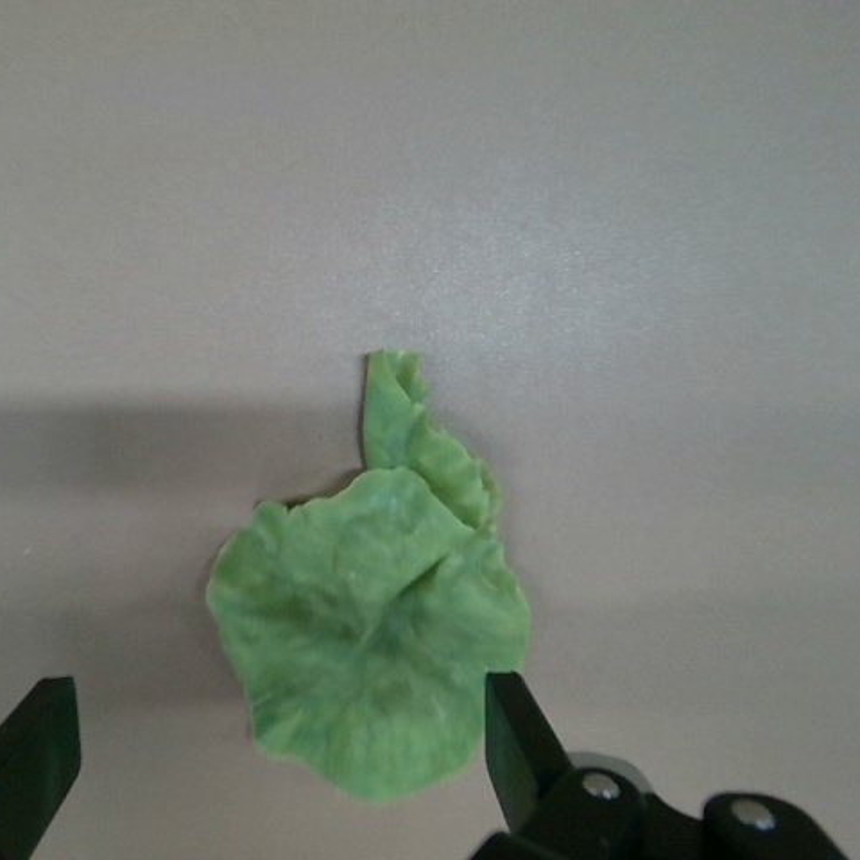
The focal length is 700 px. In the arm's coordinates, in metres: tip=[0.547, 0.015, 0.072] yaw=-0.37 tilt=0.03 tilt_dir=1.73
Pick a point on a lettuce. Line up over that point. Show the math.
Lettuce: at (371, 624)
Spot straight below the gripper: (296, 597)
Gap right in the picture ~ 0.025 m
Gap up in the picture ~ -0.009 m
Picture right, in the arm's axes = (cos(yaw), sin(yaw)) = (cos(-0.37), sin(-0.37)) = (0.932, -0.362)
Picture up, in the arm's axes = (-sin(yaw), cos(yaw)) = (0.362, 0.932)
Move = gap right * picture right + gap up * picture up = 0.025 * (0.932, -0.362) + (-0.009) * (0.362, 0.932) = (0.020, -0.017) m
Target = tip + move = (0.547, 0.015) + (0.020, -0.017) = (0.567, -0.002) m
Length of the move = sqrt(0.020**2 + (-0.017)**2) = 0.026 m
Lined up before the move (within 0.02 m)? 0.026 >= 0.02, so no
